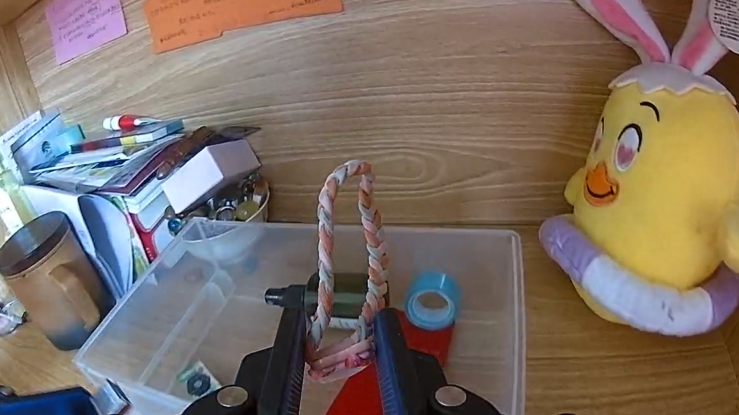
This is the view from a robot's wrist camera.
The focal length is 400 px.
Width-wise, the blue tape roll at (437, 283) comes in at 3.7 centimetres.
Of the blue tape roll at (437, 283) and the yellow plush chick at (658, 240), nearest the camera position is the yellow plush chick.
